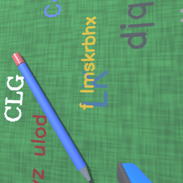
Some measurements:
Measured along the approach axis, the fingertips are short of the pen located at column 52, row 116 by 3.6 in.
